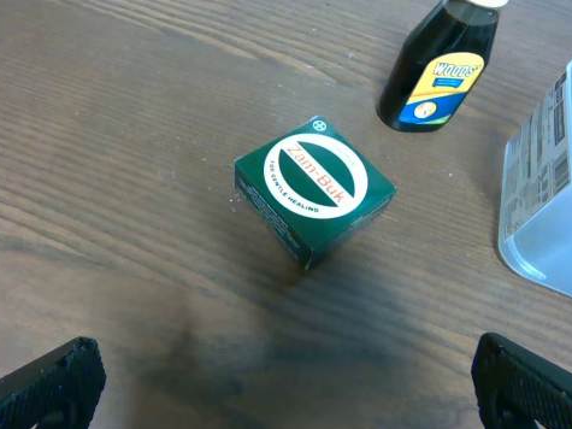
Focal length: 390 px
In the wrist camera image, does the green Zam-Buk box at (314, 187) need to be moved right or left to be at the bottle? Answer: Right
Hey, in this wrist-cam shot, is the bottle down or up from the green Zam-Buk box at (314, 187)? Answer: Up
Picture the gripper moving 170 mm forward the way it points: would its fingertips end up past the green Zam-Buk box at (314, 187)? (yes/no) Answer: Yes
